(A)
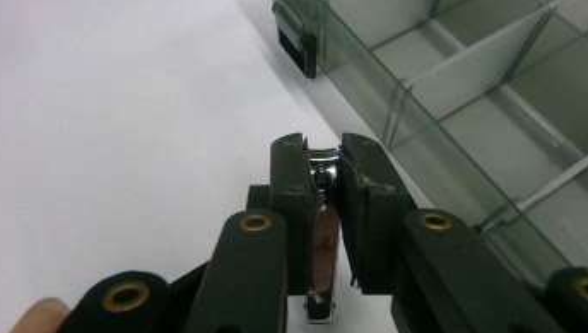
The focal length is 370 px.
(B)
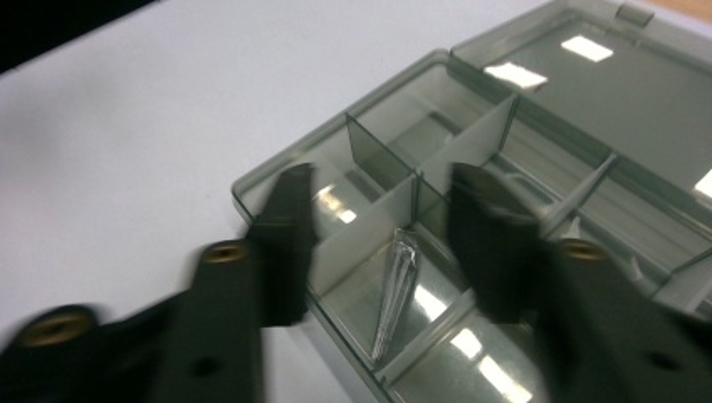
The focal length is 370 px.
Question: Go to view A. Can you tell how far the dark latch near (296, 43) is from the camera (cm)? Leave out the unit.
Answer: 15.5

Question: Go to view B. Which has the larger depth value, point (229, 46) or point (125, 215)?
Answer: point (229, 46)

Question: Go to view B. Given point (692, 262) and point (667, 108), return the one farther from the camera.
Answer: point (667, 108)

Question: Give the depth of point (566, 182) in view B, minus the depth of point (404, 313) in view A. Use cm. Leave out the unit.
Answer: 11.3

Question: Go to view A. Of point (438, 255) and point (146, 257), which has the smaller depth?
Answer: point (438, 255)

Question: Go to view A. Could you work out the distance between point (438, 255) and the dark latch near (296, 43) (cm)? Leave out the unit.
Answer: 11.6

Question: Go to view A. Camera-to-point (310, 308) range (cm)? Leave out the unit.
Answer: 11.0

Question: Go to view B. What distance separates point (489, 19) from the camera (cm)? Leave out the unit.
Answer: 26.3

